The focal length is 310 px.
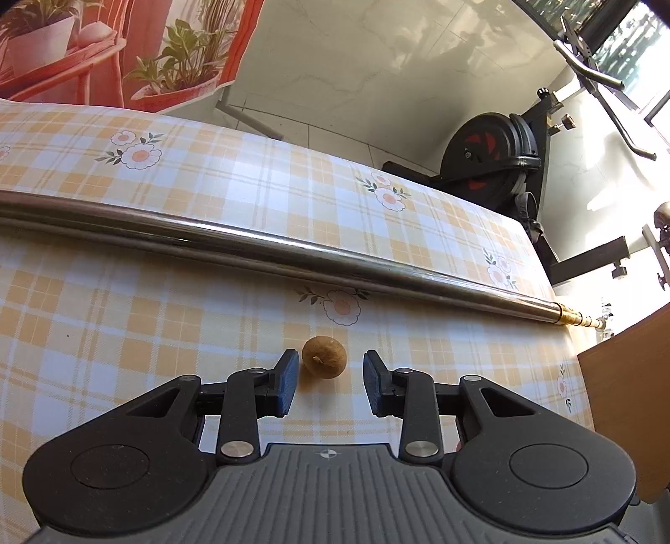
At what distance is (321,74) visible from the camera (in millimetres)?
1039

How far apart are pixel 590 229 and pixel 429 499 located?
1.260 m

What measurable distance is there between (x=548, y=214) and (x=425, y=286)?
3.695ft

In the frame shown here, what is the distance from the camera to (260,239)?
0.208 metres

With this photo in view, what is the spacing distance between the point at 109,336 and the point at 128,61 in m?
0.692

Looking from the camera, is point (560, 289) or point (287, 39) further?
point (287, 39)

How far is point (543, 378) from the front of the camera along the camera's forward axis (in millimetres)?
305

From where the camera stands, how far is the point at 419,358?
247 mm

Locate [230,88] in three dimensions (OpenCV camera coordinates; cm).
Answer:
(-38.2, -75.5, 100.3)

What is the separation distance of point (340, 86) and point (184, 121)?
1038mm

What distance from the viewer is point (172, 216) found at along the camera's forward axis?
0.188 m

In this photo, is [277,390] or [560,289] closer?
[277,390]

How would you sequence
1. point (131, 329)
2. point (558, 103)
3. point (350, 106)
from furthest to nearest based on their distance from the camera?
point (350, 106), point (558, 103), point (131, 329)

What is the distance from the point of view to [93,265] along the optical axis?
0.172m

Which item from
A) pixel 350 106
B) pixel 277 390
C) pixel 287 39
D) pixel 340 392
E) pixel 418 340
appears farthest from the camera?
pixel 350 106

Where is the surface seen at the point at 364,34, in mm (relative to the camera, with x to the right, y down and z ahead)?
(135, -940, 902)

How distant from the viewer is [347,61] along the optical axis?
1.003 metres

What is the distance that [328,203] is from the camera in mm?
301

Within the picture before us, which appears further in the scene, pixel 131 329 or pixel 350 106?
pixel 350 106

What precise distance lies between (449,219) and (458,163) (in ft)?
3.104

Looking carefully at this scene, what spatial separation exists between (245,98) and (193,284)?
46.19 inches

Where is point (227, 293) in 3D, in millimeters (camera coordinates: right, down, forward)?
(-70, 8, 209)

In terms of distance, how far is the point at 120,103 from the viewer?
532mm
